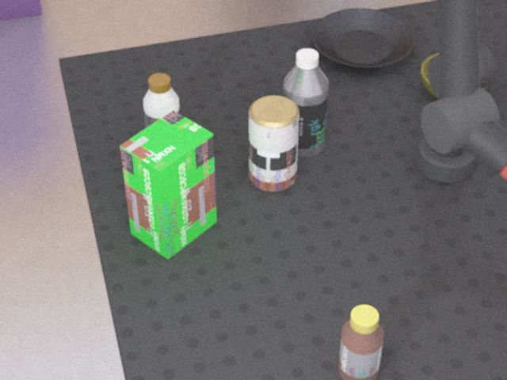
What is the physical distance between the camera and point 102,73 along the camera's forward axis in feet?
5.012

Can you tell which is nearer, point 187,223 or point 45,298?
point 187,223

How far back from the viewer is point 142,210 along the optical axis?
3.991 ft

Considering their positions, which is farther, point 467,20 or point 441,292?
point 441,292

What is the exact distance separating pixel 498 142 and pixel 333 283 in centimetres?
28.0

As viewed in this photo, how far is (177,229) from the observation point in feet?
4.009

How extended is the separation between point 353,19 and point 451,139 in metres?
0.595

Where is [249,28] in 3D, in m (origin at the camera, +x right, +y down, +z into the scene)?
(-0.013, -0.473, 2.829)

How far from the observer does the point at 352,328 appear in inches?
41.49

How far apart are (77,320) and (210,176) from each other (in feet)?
3.041

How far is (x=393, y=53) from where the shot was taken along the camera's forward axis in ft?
5.095

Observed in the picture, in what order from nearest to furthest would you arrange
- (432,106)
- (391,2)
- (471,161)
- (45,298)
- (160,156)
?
(432,106) → (160,156) → (471,161) → (45,298) → (391,2)

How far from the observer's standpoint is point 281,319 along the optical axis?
116.9cm

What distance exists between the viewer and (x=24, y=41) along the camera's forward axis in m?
2.782

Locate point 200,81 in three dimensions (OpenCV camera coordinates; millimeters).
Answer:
(-82, -169, 1511)

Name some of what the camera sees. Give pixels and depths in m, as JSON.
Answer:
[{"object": "box", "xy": [169, 183], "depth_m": 1.162}]

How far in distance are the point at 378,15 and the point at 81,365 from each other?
922mm

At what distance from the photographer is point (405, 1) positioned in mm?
2932
